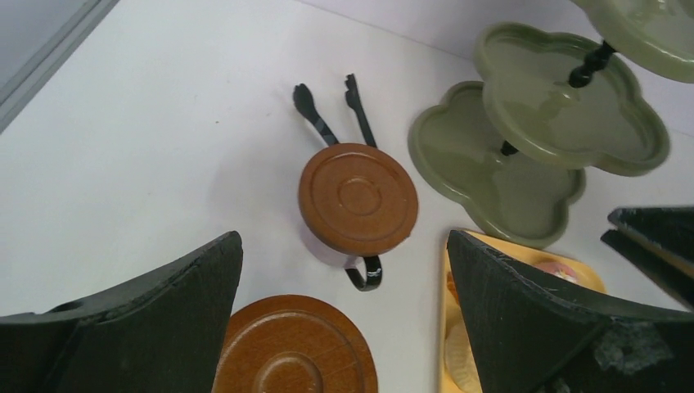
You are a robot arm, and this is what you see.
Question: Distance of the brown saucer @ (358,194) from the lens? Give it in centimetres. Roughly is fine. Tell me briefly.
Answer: Roughly 31 cm.

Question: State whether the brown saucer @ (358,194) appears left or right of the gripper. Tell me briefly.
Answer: Pretty sure it's right.

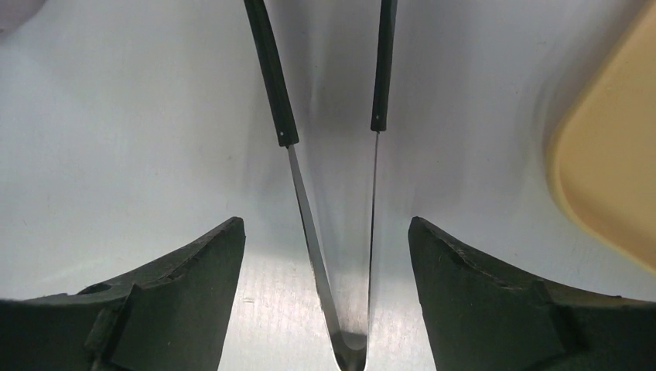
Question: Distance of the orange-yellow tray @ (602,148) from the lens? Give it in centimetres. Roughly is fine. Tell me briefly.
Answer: Roughly 14 cm.

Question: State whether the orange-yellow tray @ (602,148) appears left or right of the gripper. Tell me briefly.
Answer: Pretty sure it's right.

